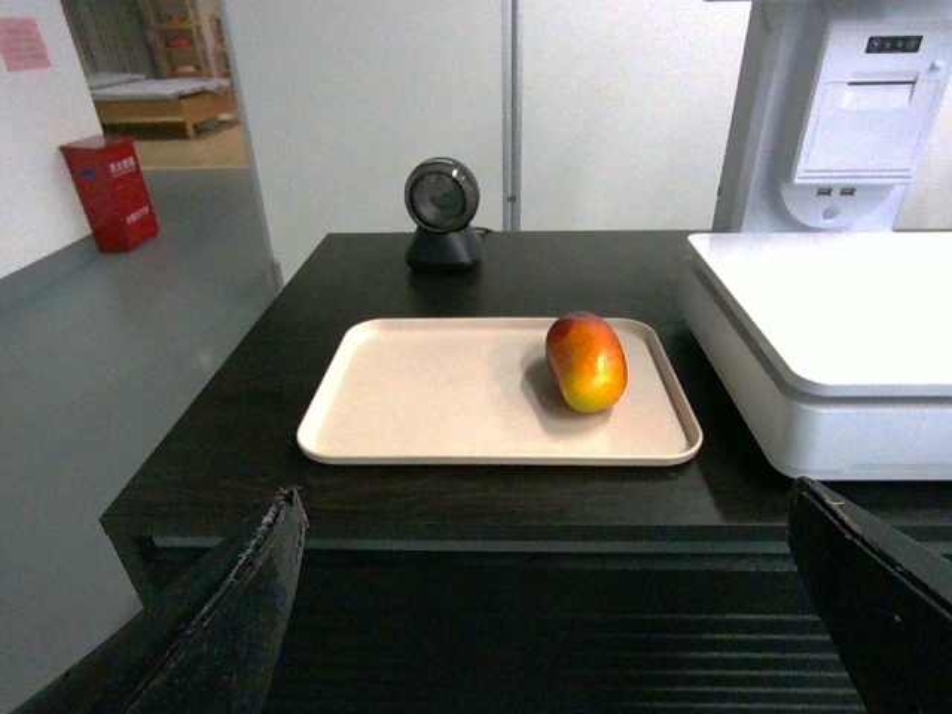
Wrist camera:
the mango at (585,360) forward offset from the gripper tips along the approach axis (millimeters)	327
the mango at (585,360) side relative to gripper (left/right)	right
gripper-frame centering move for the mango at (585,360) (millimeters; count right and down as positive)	[68, 157]
